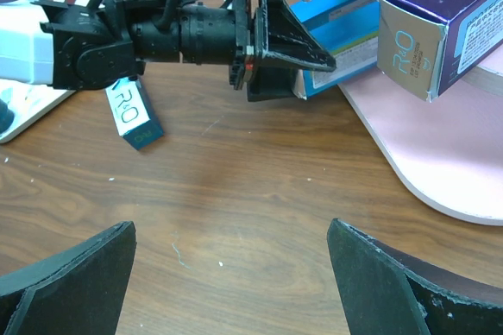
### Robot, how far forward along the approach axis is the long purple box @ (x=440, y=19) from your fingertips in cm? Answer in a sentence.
Projected onto the approach axis, the distance from the fingertips to the long purple box comes to 7.1 cm.

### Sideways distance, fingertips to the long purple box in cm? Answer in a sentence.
With respect to the gripper tips, the lateral displacement of the long purple box is 9.3 cm to the right.

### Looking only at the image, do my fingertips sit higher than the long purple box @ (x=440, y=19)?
No.

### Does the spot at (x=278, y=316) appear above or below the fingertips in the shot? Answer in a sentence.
In the shot, the spot at (x=278, y=316) is below the fingertips.

